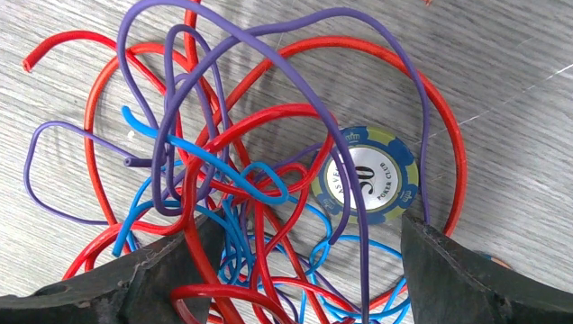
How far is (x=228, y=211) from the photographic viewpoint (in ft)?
0.449

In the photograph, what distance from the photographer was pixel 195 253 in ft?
0.357

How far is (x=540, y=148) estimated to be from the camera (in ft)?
0.396

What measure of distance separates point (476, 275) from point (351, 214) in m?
0.068

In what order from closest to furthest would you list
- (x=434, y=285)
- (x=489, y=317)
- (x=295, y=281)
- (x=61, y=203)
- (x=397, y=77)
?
(x=489, y=317), (x=434, y=285), (x=397, y=77), (x=295, y=281), (x=61, y=203)

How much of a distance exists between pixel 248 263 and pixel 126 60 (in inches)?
3.28

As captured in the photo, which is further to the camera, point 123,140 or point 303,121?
point 123,140

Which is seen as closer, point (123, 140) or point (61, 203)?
point (123, 140)

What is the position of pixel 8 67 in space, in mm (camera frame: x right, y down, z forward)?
(-112, -38, 168)

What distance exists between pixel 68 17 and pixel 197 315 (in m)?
0.116

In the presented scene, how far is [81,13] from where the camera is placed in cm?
14.8

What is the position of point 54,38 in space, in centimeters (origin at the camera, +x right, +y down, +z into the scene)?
(-8.5, -4.6, 15.3)

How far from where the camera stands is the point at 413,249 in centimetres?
12.5

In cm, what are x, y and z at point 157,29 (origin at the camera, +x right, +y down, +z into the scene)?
(-4.5, -4.6, 14.2)

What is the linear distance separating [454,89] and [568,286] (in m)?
0.092

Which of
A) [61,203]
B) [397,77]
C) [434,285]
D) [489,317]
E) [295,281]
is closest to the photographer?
[489,317]

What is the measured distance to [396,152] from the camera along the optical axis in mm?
133

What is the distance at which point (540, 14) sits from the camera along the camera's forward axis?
0.347 feet

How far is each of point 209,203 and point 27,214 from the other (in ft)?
0.377

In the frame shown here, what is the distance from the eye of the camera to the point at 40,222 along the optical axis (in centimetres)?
20.8

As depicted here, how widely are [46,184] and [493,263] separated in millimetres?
194

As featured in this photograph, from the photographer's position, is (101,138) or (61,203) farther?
(61,203)

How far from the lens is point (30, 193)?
7.76 inches
